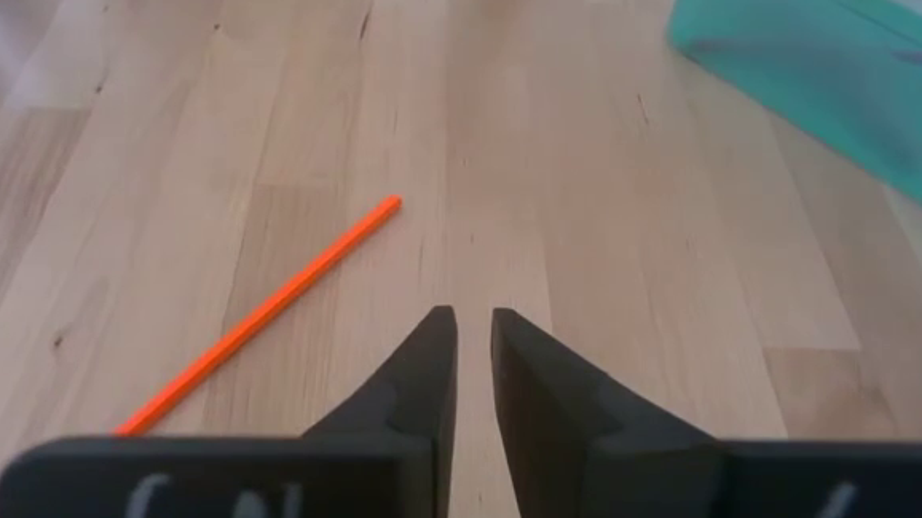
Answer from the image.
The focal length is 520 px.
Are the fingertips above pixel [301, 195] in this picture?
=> No.
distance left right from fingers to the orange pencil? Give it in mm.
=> 107 millimetres to the left.
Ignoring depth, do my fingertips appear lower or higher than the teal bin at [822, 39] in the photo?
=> Lower.
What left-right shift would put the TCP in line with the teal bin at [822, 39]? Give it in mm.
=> 191 millimetres to the right.
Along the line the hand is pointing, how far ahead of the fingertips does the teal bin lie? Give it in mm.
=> ~191 millimetres.
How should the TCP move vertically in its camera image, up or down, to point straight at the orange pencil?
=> Down.
